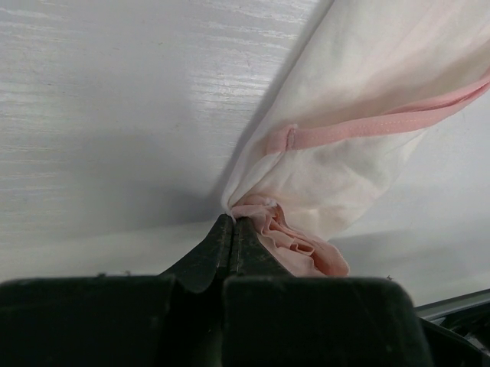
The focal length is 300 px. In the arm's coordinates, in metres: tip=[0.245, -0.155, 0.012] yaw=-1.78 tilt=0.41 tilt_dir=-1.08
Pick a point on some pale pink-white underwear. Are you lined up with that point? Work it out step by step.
Pale pink-white underwear: at (344, 115)
Spot straight below the gripper: (230, 210)
Gap right in the image ≈ 0.052 m
Gap up in the image ≈ 0.049 m
Image right, in the arm's axes = (cos(yaw), sin(yaw)) = (cos(-1.78), sin(-1.78)) = (-0.208, -0.978)
Image up, in the arm's axes = (-sin(yaw), cos(yaw)) = (0.978, -0.208)
Move = gap right × image right + gap up × image up = 0.052 × (-0.208, -0.978) + 0.049 × (0.978, -0.208) = (0.037, -0.061) m
Goal = tip + move = (0.245, -0.155) + (0.037, -0.061) = (0.282, -0.216) m
Distance to move = √(0.037² + (-0.061)²) = 0.071 m
Lined up (within 0.02 m)? 0.071 ≥ 0.02, so no
